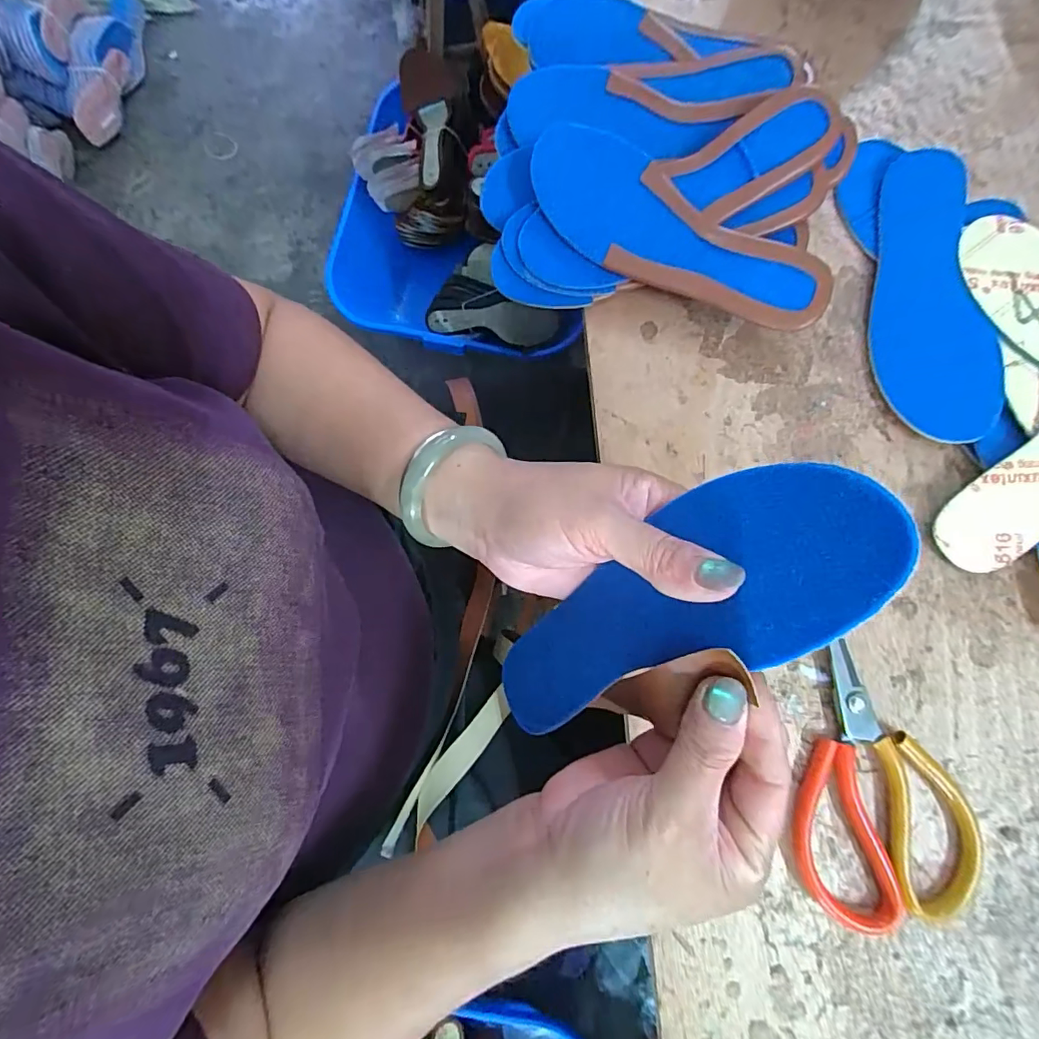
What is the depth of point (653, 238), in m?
0.337
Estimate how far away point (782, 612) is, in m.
0.222
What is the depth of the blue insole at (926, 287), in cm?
35.5
